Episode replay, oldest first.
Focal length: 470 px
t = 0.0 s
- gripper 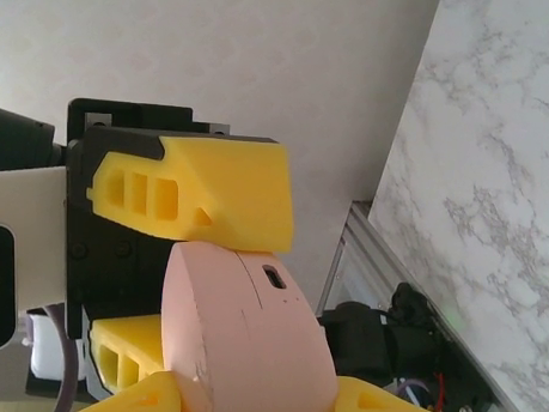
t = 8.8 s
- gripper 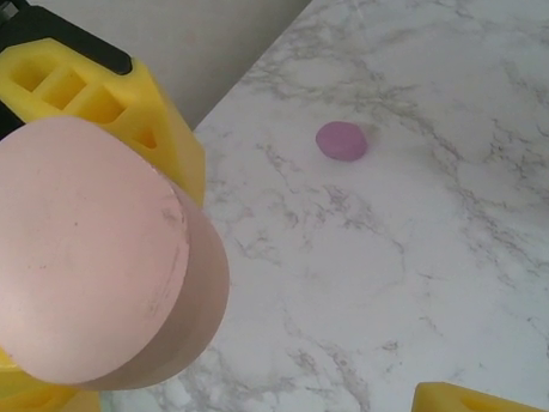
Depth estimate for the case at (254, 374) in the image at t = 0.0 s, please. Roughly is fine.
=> 3 inches
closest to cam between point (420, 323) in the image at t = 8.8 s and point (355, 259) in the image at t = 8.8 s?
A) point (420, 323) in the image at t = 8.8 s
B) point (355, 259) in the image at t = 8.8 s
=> A
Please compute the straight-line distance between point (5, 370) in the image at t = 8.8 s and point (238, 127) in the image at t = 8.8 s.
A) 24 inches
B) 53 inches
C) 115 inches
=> A
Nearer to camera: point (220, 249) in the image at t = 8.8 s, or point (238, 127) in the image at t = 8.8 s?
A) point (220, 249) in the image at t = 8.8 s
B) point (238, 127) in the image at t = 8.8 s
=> A
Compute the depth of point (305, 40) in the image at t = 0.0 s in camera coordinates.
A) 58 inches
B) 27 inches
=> B
